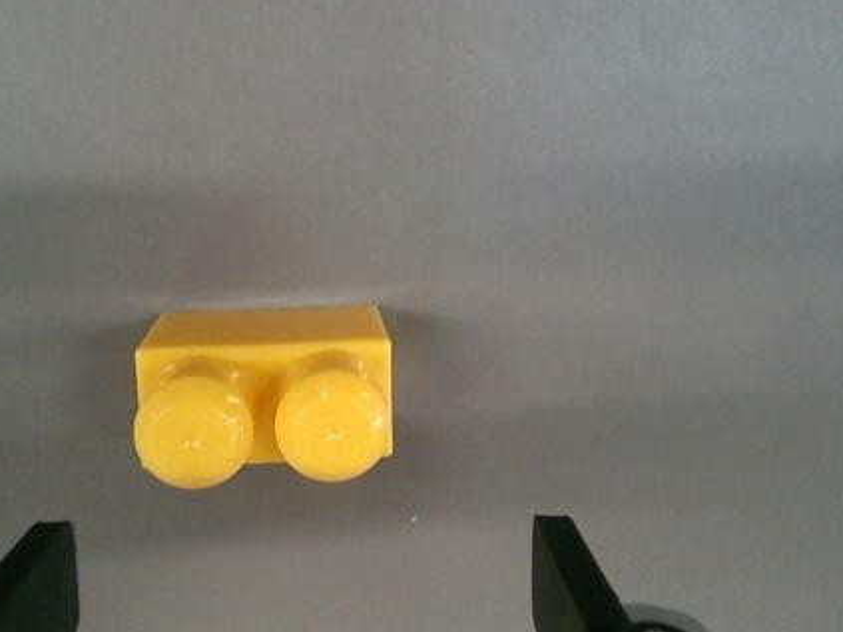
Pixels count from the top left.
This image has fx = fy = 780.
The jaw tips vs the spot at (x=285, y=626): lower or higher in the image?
higher
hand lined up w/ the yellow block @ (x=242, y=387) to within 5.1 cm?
yes
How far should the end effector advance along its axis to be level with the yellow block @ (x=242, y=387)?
~0.023 m
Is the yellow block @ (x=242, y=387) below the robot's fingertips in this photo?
no
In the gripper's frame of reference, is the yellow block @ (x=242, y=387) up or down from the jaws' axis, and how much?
up 0.026 m
